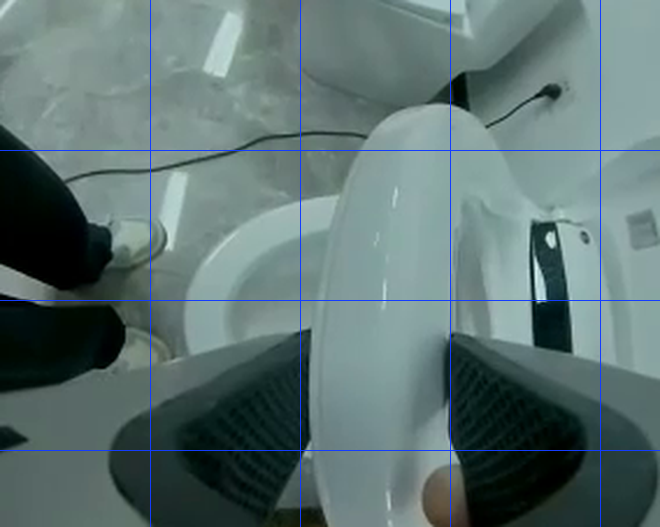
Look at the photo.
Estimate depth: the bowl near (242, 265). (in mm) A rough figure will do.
approx. 447 mm
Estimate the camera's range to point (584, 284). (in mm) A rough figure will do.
approx. 419 mm
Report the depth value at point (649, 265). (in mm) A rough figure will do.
approx. 351 mm
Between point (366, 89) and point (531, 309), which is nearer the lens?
point (531, 309)
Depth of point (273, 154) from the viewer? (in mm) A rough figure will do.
approx. 877 mm
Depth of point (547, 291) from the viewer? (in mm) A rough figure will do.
approx. 418 mm
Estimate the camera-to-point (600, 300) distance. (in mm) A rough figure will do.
approx. 415 mm
